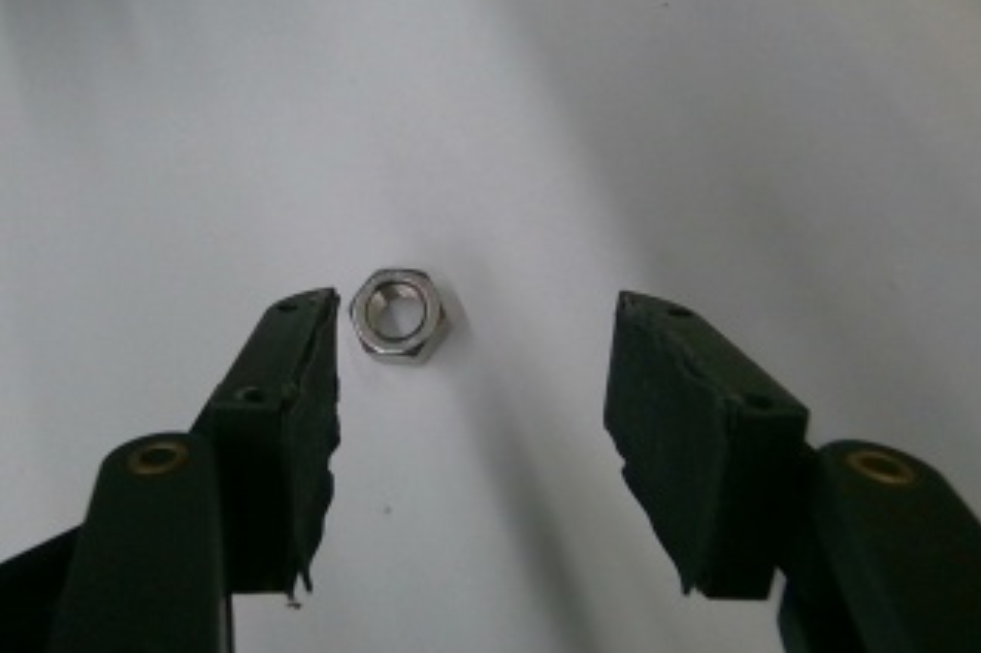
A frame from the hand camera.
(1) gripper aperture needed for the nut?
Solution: 2.2 centimetres
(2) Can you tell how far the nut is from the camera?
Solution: 15.6 centimetres
